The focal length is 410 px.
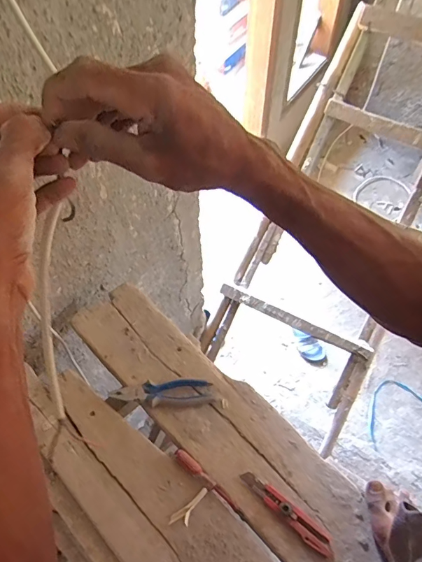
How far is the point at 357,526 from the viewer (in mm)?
622

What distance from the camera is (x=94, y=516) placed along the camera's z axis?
2.071 feet

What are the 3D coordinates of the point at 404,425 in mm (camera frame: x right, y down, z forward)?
(878, 659, 1827)

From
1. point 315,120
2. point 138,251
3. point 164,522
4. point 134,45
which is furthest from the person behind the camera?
point 315,120

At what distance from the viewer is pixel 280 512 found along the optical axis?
24.81 inches

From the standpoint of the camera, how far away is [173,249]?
128.9 centimetres

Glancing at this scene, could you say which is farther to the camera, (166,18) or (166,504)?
(166,18)

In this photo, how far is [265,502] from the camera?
2.097 feet

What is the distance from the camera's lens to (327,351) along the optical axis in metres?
1.986

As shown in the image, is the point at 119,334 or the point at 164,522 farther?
the point at 119,334

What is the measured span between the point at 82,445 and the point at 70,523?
0.127m

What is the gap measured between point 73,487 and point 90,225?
1.701ft

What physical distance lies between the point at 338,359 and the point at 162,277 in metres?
1.071

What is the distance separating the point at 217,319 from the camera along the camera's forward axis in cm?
187.1

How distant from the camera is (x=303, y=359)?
78.69 inches

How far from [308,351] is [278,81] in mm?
1379

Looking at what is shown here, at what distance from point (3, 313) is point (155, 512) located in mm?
527

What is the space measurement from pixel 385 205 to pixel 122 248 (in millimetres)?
2110

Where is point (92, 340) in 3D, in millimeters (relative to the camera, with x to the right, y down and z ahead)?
(-240, 122, 825)

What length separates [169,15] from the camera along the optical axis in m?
0.850

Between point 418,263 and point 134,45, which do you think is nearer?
point 418,263

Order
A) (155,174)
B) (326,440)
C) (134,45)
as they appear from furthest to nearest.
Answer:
(326,440), (134,45), (155,174)

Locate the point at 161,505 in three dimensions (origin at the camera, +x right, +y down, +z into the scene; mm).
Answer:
(-82, 370, 636)
